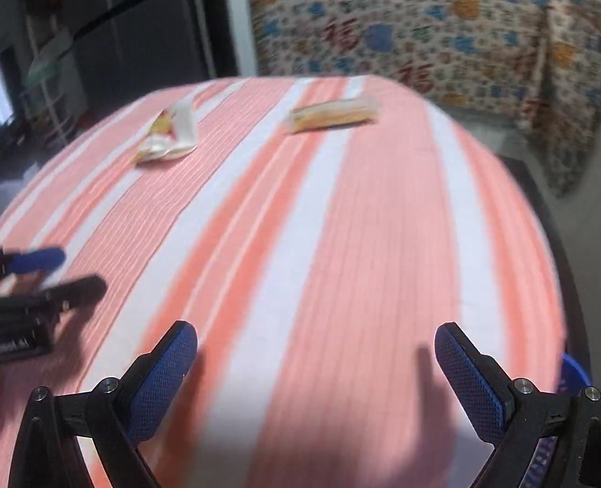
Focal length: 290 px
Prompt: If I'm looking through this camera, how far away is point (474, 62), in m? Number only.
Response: 0.616

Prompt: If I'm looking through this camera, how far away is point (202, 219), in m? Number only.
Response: 0.193

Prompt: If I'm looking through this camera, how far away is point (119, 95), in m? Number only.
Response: 1.005

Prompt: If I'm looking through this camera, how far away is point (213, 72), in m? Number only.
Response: 0.852

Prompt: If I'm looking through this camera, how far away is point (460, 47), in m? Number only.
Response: 0.600

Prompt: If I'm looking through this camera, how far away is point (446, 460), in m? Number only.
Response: 0.083

